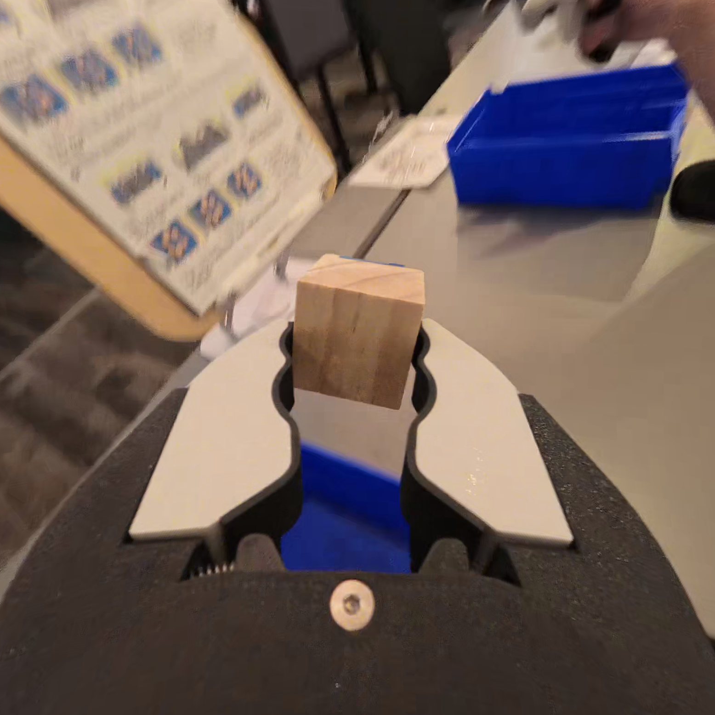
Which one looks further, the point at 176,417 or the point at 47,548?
the point at 176,417

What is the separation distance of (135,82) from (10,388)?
2438 mm

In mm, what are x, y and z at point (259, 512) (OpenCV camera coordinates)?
(-18, 28, 68)

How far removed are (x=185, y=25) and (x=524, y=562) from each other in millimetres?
534

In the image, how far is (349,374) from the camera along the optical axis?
122mm

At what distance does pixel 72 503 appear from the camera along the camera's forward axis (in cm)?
6.6

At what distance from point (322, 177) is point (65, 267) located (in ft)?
10.73

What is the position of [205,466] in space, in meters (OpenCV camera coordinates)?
(-0.030, 0.021, 0.073)

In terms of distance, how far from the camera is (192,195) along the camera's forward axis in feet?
1.25

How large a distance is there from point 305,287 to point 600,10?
44.7 centimetres

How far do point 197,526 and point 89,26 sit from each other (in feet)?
1.54

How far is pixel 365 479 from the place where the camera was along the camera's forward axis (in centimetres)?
28.7

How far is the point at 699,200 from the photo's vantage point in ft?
1.49

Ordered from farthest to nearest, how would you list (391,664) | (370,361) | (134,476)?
(370,361), (134,476), (391,664)

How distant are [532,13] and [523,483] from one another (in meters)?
0.44

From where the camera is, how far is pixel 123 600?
0.176 feet

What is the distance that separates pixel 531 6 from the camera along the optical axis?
322 millimetres

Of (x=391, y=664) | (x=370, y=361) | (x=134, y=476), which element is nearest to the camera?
(x=391, y=664)

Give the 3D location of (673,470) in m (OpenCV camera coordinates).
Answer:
(0.262, 0.093, 0.310)

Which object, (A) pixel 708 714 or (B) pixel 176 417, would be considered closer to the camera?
(A) pixel 708 714

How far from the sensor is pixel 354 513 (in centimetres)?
36.1

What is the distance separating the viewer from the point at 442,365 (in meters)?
0.10

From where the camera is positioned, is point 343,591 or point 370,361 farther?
point 370,361
